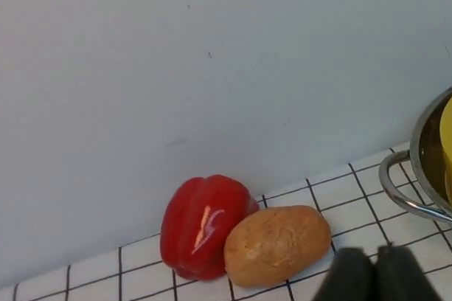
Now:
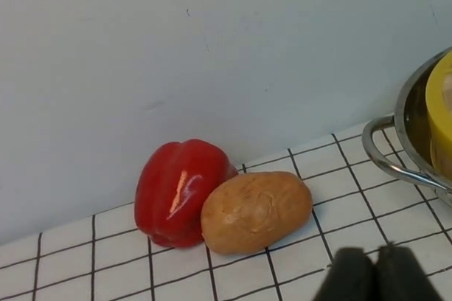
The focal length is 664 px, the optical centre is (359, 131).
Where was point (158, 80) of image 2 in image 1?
[181, 116]
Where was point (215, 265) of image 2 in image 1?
[238, 297]
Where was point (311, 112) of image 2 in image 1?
[328, 143]
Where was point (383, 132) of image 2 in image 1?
[400, 165]
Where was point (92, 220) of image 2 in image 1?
[118, 253]
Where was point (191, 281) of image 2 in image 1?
out of view
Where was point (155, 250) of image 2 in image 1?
[179, 282]
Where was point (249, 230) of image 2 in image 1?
[271, 264]
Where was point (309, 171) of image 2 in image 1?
[327, 202]
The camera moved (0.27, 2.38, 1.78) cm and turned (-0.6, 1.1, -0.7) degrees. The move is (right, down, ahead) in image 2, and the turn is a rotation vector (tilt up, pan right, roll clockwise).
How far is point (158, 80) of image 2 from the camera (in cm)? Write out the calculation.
In image 1: (181, 116)
Lens distortion: small
With the camera's turn undone = (181, 116) rotated by (0.6, -1.1, 0.7) degrees = (167, 107)
Shift in y = 107 − 80 = 27 px
Pixels from centre = 107 − 131 = -24 px
Depth = (focal length × move down − pixels from centre × move ahead) ÷ shift = (664 × 2.38 − (-24) × 1.78) ÷ 27 = (1580.32 − (-42.72)) ÷ 27 = 1623.04 ÷ 27 = 60.1 cm
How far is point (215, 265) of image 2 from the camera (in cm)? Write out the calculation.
In image 1: (238, 297)
Lens distortion: small
With the camera's turn undone = (238, 297) rotated by (0.6, -1.1, 0.7) degrees = (223, 289)
Shift in y = 289 − 265 = 24 px
Pixels from centre = 289 − 131 = 158 px
Depth = (focal length × move down − pixels from centre × move ahead) ÷ shift = (664 × 2.38 − 158 × 1.78) ÷ 24 = (1580.32 − 281.24) ÷ 24 = 1299.08 ÷ 24 = 54.1 cm
